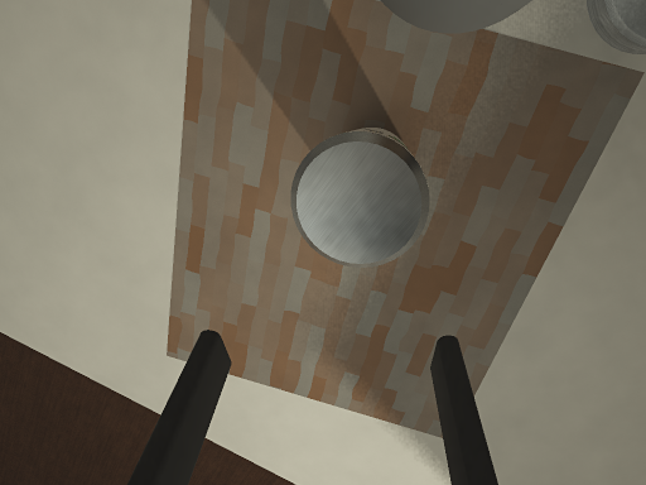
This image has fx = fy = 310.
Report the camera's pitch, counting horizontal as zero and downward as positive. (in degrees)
66°
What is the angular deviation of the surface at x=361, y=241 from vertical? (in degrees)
90°
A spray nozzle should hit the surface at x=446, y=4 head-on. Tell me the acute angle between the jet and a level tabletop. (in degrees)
1°
